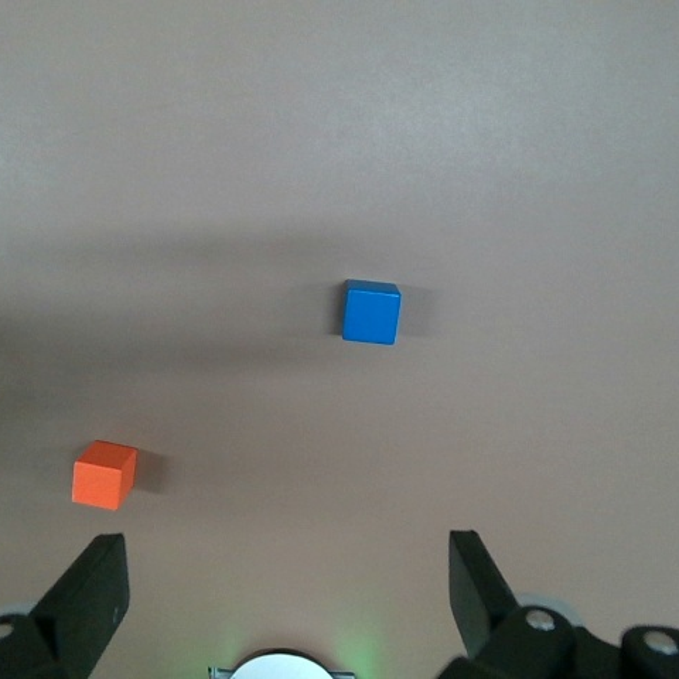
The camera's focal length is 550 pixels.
Prompt: If this shot were displayed mirrored, like a selfie preview, is the small matte deep blue cube near [372, 303] on the right or left of the small matte crimson red cube near [105, 467]?
(A) left (B) right
Response: (A)

Prompt: Sorting the small matte deep blue cube near [372, 303] and the small matte crimson red cube near [105, 467] by pixel row counted from the top, smallest first, which ends up first in the list: the small matte crimson red cube near [105, 467] or the small matte deep blue cube near [372, 303]?
(A) the small matte deep blue cube (B) the small matte crimson red cube
Response: (A)

Prompt: For the small matte deep blue cube near [372, 303] to have a smaller x coordinate than the small matte crimson red cube near [105, 467], which way must the x-axis increase across the image: right or left?
(A) left (B) right
Response: (A)

